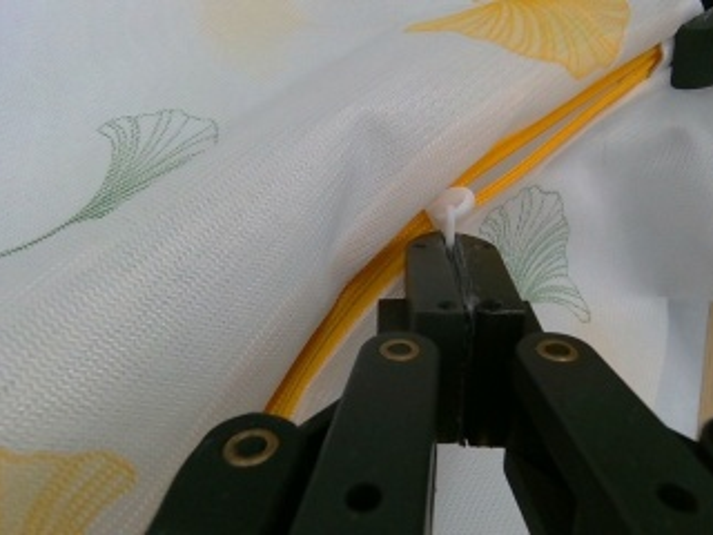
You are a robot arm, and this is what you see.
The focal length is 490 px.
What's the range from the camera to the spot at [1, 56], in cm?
13.0 cm
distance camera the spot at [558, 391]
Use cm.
6.1 cm
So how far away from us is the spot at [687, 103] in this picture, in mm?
156 mm
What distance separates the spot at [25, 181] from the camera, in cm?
11.9 cm
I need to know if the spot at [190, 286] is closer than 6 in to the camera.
yes
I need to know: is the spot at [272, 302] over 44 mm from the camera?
yes
